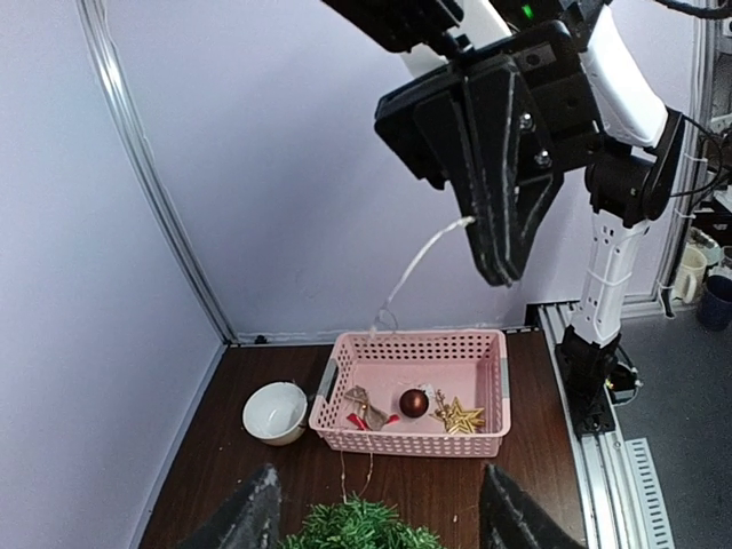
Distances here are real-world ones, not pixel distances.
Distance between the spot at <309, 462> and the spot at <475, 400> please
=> approximately 0.297 meters
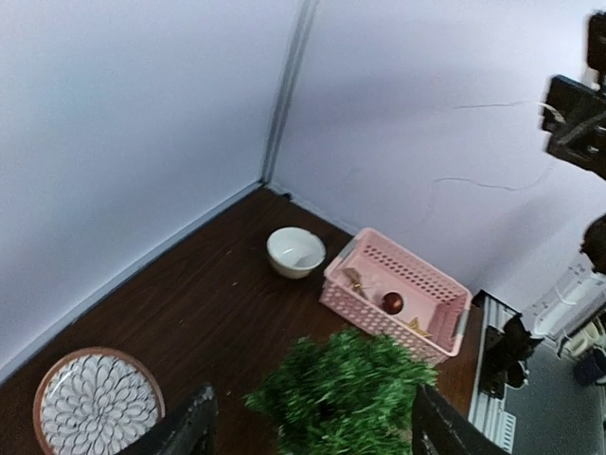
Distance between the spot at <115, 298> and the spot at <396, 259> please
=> approximately 0.605 meters
